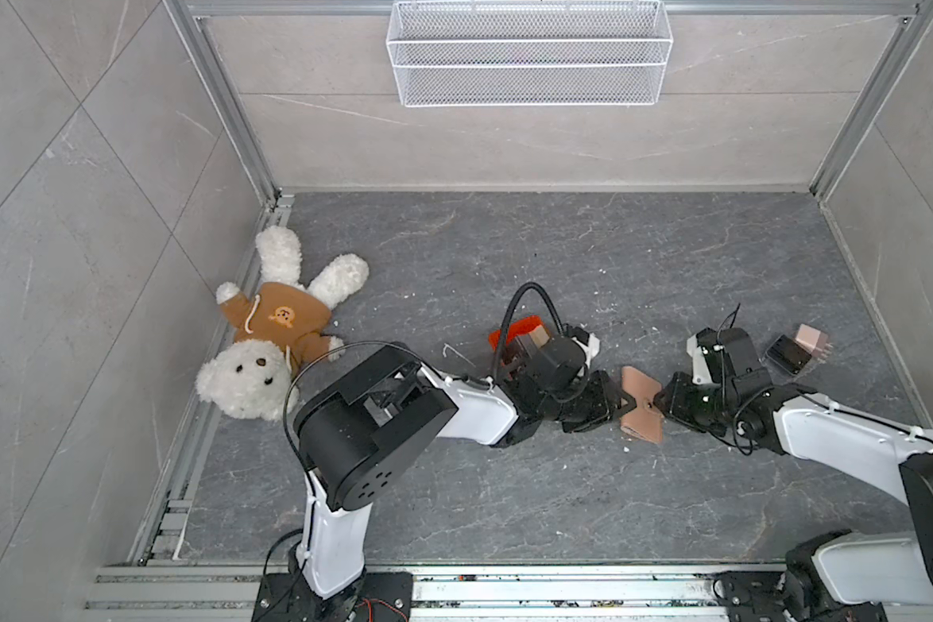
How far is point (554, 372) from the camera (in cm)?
72.8
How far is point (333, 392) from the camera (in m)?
0.526
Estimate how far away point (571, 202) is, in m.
1.216
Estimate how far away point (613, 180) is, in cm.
126.1
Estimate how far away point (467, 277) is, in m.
1.089
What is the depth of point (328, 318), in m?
0.993
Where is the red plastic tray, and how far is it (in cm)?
(520, 328), 97.9 cm
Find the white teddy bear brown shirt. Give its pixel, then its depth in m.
(290, 332), 0.931 m
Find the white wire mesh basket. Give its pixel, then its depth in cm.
(629, 71), 100.5 cm
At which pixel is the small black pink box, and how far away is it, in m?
(791, 354), 0.960 m
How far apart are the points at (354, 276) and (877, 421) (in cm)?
78.7
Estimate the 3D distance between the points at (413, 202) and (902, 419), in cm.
95.7
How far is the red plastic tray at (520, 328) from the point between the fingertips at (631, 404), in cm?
21.8
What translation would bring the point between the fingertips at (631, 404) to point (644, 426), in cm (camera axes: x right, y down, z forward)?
2.0, 3.5, 0.4
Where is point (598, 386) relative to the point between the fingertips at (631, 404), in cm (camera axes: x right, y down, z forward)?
-6.0, -4.7, -7.3
